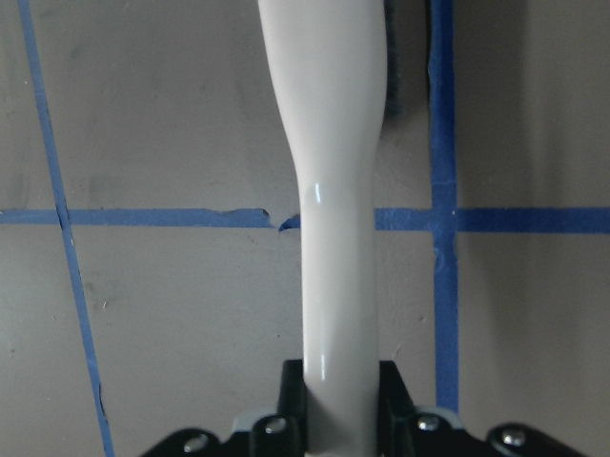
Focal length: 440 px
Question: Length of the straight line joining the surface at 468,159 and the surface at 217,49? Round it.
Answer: 0.13 m

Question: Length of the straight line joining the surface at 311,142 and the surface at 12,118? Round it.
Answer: 0.25 m

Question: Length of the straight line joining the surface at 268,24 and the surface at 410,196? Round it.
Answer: 0.09 m

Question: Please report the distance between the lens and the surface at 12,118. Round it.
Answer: 0.29 m

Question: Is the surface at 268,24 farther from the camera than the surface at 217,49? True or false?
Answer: false

